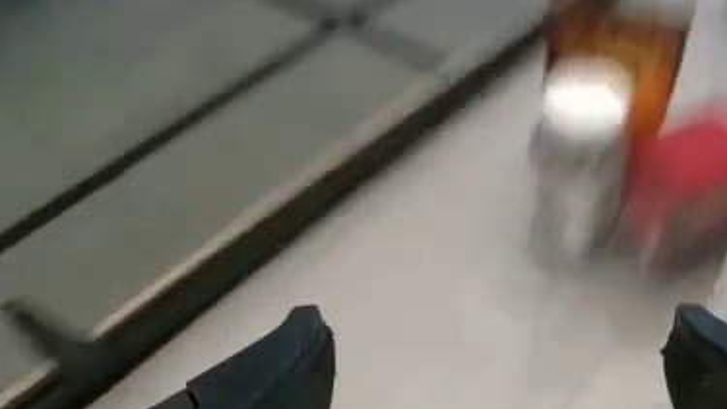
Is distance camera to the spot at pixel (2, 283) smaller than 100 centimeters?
no
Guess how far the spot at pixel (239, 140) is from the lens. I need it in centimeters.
202.4 centimeters
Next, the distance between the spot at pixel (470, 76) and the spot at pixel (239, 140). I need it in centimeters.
158.9 centimeters
